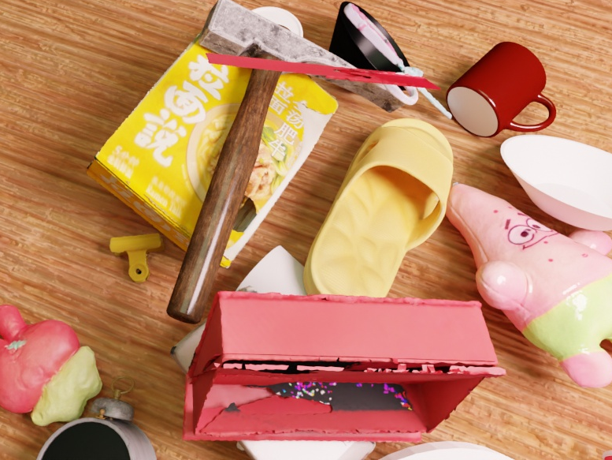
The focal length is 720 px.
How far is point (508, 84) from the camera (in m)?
0.758
